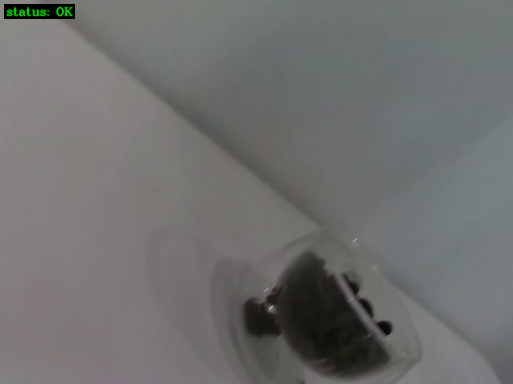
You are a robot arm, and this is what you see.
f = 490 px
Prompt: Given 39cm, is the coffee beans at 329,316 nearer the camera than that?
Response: yes

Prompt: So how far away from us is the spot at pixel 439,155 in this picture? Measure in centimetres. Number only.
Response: 52.6

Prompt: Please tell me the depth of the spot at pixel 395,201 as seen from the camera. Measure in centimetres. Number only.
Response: 56.8

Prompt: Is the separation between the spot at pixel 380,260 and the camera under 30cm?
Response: no

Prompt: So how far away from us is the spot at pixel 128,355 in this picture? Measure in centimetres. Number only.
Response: 20.9

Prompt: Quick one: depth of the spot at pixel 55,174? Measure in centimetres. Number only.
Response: 24.6

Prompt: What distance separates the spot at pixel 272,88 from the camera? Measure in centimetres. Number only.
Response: 43.2

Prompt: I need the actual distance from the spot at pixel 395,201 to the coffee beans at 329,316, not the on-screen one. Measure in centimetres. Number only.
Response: 34.8

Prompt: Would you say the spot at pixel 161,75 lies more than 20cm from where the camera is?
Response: yes

